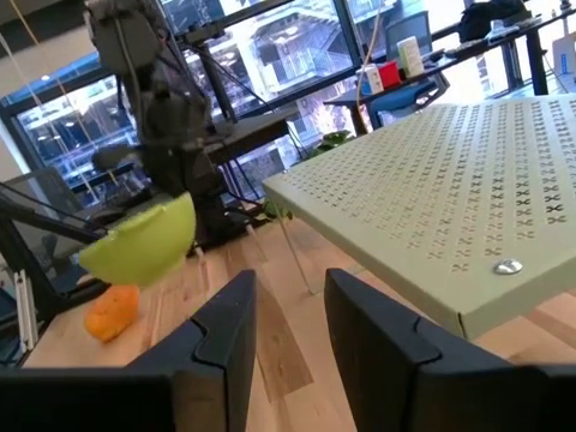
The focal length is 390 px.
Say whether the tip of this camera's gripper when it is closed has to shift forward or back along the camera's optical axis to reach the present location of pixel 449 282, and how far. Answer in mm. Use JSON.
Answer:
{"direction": "forward", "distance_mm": 45}

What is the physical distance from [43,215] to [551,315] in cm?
76.4

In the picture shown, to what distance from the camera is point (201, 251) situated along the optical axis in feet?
2.42

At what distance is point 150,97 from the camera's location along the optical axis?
1.478ft

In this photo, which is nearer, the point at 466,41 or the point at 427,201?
the point at 427,201

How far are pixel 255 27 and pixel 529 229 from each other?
145.43 inches

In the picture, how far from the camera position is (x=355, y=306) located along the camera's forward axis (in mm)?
82

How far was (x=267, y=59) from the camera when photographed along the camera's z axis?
350.6 cm

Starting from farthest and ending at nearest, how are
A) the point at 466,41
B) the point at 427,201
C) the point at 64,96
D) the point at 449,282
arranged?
the point at 64,96 > the point at 466,41 > the point at 427,201 > the point at 449,282

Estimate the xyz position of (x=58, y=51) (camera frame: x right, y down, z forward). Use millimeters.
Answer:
(-2001, -1438, 3236)

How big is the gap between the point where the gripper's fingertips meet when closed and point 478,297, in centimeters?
7.2

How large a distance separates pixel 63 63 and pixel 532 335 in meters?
3.93

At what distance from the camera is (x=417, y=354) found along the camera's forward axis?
0.06 meters

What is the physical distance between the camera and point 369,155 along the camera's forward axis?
0.37 m

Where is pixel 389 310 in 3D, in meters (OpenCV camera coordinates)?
(0.020, 0.019, 0.081)

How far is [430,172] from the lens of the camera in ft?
0.90

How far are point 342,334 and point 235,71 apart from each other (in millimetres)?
3688

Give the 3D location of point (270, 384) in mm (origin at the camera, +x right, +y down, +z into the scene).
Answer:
(-17, 157, 361)

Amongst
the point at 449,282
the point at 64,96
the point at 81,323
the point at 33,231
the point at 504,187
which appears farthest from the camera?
the point at 64,96

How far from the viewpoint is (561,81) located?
3.83 metres

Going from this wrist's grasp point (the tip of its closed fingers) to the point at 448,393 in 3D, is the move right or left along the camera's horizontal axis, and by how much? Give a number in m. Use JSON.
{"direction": "right", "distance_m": 0.018}

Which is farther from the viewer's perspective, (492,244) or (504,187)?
(504,187)

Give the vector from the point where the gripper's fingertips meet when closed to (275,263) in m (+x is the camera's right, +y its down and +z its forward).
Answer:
(-0.023, 0.053, 0.485)

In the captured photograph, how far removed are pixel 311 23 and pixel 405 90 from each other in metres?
1.03

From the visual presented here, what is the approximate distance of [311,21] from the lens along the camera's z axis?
3497mm

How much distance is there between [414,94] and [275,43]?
1302 mm
